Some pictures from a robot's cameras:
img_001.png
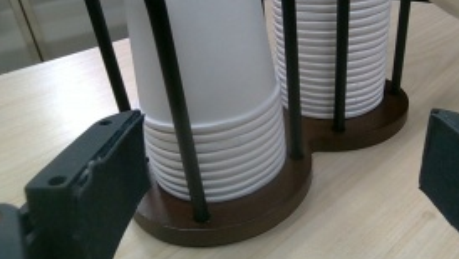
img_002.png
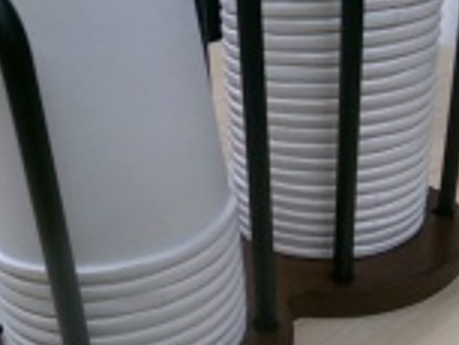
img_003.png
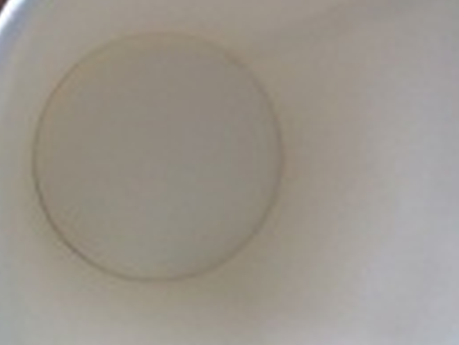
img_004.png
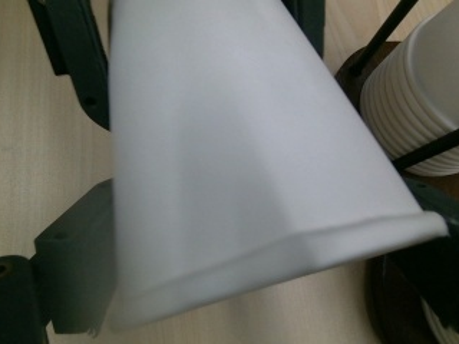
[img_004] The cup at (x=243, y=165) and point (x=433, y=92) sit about 11.8 cm from each other.
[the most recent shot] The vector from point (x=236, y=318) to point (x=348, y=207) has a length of 11.6 cm.
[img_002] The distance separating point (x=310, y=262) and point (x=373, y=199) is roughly 3.1 cm.
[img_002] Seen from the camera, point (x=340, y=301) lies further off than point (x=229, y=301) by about 3.8 cm.
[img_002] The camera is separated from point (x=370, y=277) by 22.8 cm.
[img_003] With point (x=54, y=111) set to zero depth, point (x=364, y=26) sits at -3.1 cm.
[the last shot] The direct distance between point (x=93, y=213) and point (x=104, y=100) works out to 2.7 cm.
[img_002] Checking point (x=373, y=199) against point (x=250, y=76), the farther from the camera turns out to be point (x=373, y=199).
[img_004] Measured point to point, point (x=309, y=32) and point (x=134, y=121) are 5.3 cm apart.
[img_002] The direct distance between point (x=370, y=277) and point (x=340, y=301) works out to 1.4 cm.
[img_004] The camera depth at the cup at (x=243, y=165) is 5.8 cm.
